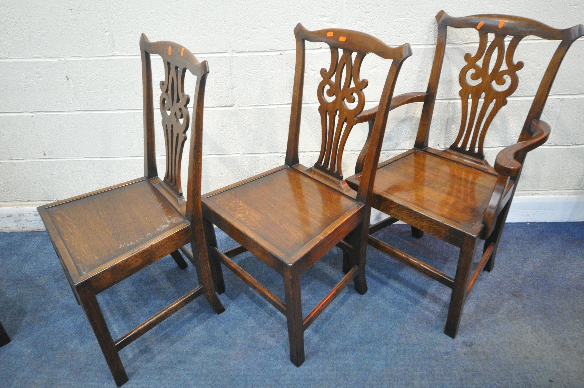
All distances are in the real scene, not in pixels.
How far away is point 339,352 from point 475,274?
2.18 ft

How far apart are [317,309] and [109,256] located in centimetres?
78

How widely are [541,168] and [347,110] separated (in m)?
1.28

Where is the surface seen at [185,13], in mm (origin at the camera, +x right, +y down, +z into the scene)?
(-472, -802, 1548)

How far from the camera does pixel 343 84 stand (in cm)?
157

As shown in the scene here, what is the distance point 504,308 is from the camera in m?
1.55

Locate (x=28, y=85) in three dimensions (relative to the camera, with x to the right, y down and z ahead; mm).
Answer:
(-1314, -540, 1732)

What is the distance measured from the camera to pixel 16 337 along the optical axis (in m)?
1.51

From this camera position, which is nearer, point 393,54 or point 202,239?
point 393,54

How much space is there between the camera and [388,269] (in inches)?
71.1

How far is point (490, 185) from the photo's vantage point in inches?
56.4

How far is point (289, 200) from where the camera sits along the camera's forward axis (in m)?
1.41

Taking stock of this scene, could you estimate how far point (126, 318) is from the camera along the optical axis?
5.22ft

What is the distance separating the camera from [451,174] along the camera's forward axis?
59.6 inches

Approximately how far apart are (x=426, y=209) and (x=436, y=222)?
7cm

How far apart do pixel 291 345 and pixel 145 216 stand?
2.45ft

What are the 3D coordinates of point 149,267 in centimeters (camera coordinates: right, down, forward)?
(-77, 40, 188)

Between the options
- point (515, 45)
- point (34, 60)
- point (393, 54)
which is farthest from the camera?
point (34, 60)

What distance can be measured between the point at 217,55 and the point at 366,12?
0.71m

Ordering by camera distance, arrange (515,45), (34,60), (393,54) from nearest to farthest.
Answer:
(393,54), (515,45), (34,60)

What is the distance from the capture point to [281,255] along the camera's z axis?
1127 millimetres

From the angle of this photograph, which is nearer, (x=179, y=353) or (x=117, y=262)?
(x=117, y=262)
